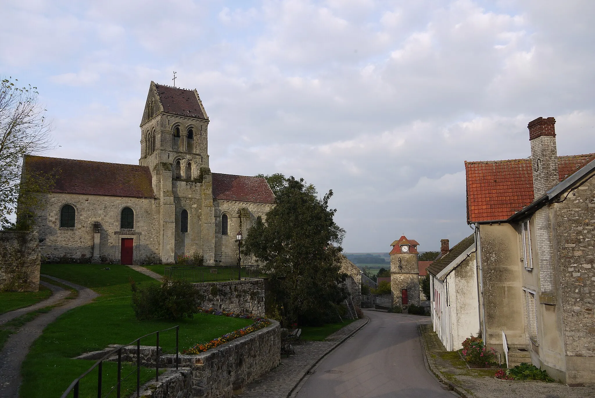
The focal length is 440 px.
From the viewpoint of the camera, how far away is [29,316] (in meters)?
14.9

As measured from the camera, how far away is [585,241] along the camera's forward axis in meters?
12.7

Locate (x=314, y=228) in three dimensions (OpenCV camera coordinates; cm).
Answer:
(102, 177, 2627)

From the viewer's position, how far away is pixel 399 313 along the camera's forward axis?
4934 centimetres

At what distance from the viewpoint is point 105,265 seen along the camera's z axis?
113 feet

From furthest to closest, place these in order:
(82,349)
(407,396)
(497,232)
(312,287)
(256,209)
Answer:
(256,209) → (312,287) → (497,232) → (407,396) → (82,349)

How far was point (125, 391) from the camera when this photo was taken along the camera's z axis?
25.7 ft

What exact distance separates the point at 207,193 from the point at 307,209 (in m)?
18.5

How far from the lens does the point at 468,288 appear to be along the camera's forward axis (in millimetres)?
18906

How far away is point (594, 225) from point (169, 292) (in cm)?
1376

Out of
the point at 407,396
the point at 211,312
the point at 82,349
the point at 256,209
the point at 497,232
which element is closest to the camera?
the point at 82,349

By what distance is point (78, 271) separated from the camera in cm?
3053

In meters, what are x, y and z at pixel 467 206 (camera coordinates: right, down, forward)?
(7.71, 0.32, 19.81)

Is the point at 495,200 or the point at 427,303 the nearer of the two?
the point at 495,200

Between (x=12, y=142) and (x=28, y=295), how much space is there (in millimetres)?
7827

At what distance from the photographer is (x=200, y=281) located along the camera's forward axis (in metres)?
22.2

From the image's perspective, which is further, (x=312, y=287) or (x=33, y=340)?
(x=312, y=287)

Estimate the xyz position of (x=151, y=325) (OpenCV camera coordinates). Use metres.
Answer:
(-4.80, 4.17, 14.39)

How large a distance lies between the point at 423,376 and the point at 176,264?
90.6 feet

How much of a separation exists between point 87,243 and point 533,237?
107 feet

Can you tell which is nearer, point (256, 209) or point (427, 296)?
point (256, 209)

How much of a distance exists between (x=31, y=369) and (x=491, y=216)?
49.8 feet

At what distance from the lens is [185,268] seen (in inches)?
937
